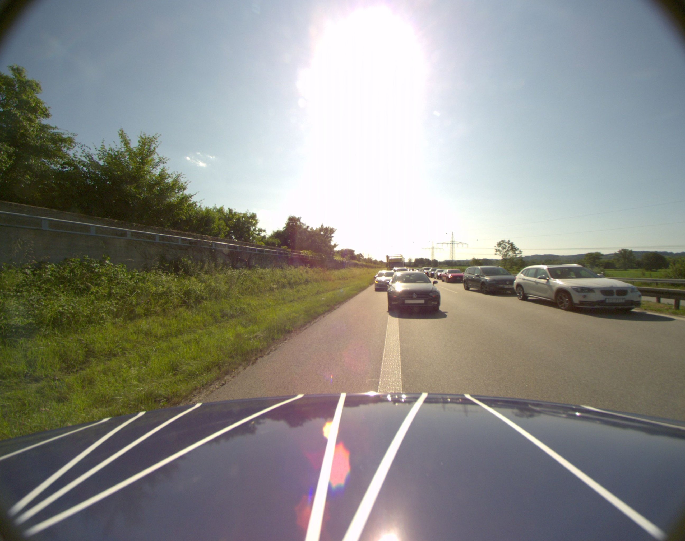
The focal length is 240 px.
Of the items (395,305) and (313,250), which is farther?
(313,250)

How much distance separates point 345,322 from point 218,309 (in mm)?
4273

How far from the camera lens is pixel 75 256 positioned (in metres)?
5.94

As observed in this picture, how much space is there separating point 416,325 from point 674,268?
29769 millimetres

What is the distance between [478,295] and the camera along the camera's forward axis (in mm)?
13750

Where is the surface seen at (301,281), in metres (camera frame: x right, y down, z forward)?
(-2.86, 0.54, 16.12)

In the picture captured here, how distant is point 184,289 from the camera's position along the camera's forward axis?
26.1 feet

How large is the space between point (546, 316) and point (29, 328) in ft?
40.6

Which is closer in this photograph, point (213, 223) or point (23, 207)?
point (23, 207)

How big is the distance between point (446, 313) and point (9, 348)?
10.3 metres

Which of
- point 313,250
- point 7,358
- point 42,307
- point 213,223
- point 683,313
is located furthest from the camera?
point 313,250

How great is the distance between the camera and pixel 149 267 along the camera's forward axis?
7732 mm

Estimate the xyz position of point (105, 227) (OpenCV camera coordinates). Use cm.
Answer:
(-649, -125, 655)

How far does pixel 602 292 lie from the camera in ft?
23.7

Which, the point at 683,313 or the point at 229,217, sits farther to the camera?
the point at 229,217

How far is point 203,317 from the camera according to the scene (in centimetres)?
731

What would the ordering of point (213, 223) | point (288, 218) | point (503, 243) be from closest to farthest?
1. point (213, 223)
2. point (288, 218)
3. point (503, 243)

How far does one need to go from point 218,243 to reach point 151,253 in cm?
308

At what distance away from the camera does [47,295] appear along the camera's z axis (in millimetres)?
4659

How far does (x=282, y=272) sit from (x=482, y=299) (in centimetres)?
1134

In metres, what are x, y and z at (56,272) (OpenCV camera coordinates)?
(-6.50, -0.01, 5.44)

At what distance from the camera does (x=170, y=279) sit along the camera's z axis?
7681 mm

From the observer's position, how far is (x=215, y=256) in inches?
418
